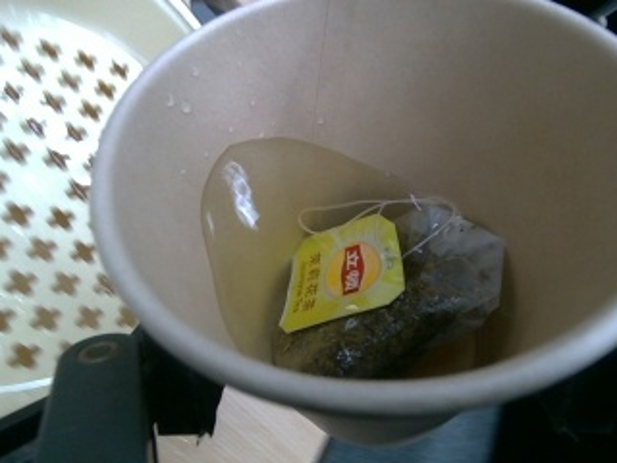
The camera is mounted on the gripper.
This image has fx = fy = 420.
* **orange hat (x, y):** no orange hat in view
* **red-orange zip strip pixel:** not found
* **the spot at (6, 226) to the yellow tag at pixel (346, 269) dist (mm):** 191
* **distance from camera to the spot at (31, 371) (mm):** 207
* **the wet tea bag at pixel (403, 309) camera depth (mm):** 102
